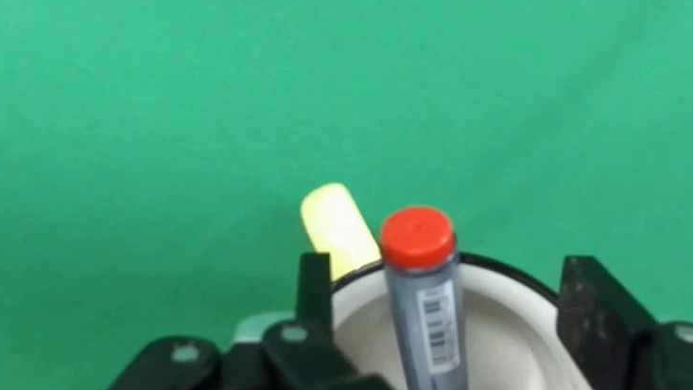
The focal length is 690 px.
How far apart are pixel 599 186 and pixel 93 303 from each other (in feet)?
0.69

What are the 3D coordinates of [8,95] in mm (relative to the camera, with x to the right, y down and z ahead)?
(-151, -45, 308)

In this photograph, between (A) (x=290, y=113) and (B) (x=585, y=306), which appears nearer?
(B) (x=585, y=306)

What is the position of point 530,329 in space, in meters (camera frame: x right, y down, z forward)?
(0.050, 0.037, 0.190)

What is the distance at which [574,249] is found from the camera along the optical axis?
0.26 meters

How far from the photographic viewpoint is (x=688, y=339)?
0.12 meters

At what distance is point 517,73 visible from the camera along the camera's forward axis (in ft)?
0.91

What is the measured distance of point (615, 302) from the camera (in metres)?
0.14

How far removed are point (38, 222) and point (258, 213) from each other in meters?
0.10

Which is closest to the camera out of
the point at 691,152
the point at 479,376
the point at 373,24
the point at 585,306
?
the point at 585,306

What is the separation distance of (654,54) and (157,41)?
0.664 feet

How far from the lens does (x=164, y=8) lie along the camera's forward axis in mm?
302

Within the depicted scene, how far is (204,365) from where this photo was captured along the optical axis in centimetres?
11.1

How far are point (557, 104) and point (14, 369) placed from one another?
249 millimetres

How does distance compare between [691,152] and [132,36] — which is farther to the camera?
[132,36]

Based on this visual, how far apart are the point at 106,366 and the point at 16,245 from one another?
0.221 feet

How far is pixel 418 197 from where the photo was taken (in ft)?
0.90

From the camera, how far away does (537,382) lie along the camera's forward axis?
192 millimetres

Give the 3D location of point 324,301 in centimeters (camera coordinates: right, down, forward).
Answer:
(-0.4, 2.1, 13.8)

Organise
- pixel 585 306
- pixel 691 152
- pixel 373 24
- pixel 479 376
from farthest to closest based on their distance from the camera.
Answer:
pixel 373 24, pixel 691 152, pixel 479 376, pixel 585 306

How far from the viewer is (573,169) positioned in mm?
268

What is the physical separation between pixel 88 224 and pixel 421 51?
0.517 ft
